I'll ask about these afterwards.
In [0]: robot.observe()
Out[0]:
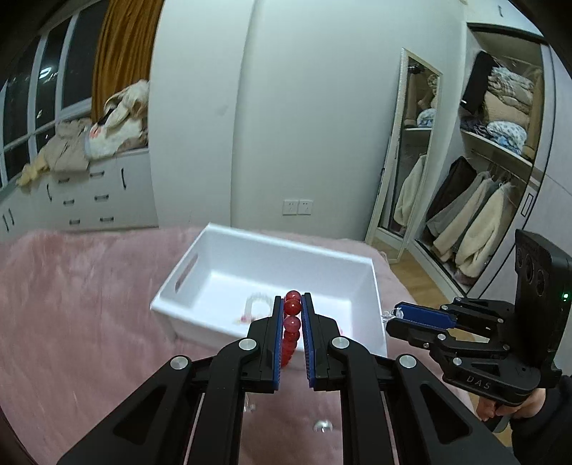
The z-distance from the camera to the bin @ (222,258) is 0.385 meters.
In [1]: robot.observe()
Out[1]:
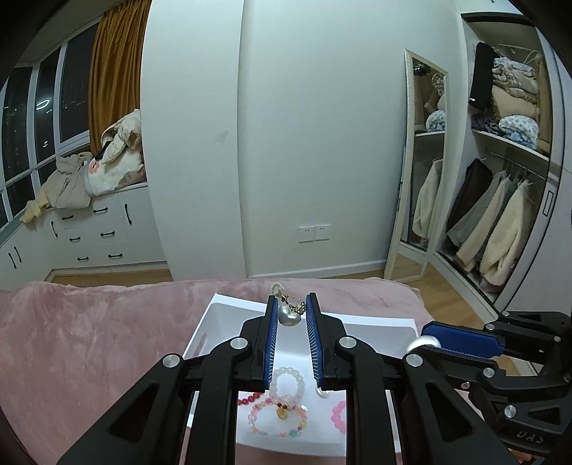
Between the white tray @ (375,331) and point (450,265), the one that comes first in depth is the white tray @ (375,331).
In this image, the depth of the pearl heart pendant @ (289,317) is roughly 0.113 meters.
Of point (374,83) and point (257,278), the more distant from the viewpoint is point (257,278).
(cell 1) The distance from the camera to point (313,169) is 0.985 meters.
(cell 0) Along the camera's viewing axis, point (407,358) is 0.066 meters out.
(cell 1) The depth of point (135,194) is 1.008 meters.
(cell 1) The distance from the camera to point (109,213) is 1.010 meters.
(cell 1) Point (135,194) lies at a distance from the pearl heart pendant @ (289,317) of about 1.293 meters.
